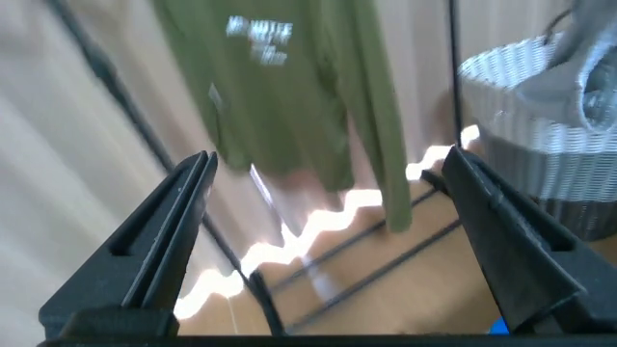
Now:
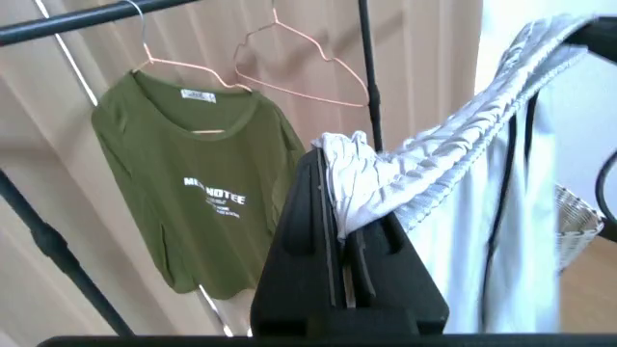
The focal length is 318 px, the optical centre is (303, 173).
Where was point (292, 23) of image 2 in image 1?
out of view
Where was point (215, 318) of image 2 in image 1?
[272, 211]
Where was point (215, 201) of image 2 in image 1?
[260, 40]
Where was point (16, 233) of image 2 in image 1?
[85, 98]
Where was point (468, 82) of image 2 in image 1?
out of view
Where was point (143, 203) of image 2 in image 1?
[192, 63]
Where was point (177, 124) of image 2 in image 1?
out of view
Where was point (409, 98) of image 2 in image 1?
out of view
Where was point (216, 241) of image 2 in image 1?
[266, 103]
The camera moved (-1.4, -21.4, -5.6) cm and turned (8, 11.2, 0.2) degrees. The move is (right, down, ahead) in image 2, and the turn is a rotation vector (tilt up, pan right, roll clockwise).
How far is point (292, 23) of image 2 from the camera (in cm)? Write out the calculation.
In image 1: out of view, so can't triangulate
Estimated depth ≈ 84.0 cm
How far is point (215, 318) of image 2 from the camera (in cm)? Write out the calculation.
In image 1: (272, 211)
Lens distortion: small
With the camera's turn undone = (272, 211) rotated by (-8, -11.2, -0.2) degrees = (205, 260)
Disparity in y = 260 - 318 = -58 px
Pixels from centre = 260 - 173 = 87 px
Depth = (focal length * move down - pixels from centre * move ahead) / disparity = (318 * (-21.4) - 87 * (-5.6)) / (-58) = (-6805.2 - (-487.2)) / (-58) = -6318 / (-58) = 108.9 cm
